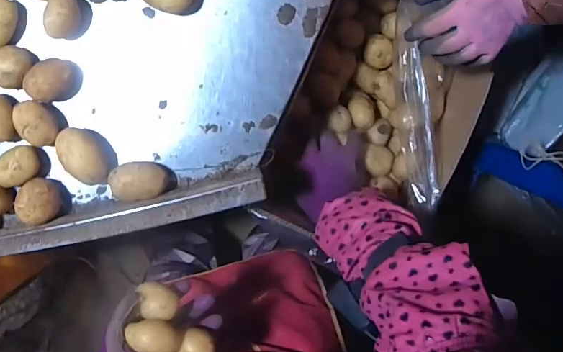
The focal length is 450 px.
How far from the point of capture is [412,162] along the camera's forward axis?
1.973ft

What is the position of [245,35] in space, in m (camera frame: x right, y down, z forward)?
(-0.038, -0.157, 0.483)

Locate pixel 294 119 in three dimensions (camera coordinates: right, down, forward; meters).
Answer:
(0.020, -0.085, 0.673)

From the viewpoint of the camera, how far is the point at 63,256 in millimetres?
1242

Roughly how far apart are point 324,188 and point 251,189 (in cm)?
18.3

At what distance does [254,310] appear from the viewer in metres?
0.66

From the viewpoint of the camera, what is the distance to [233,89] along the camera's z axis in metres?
0.49

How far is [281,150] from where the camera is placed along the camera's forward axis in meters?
0.67

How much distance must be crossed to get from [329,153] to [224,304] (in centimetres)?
27.9

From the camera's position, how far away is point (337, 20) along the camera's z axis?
668mm

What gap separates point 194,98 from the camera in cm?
49.5

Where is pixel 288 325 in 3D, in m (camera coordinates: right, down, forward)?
(0.019, 0.225, 0.646)

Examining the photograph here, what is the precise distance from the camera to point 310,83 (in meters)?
0.66

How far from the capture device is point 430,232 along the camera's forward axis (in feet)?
3.35
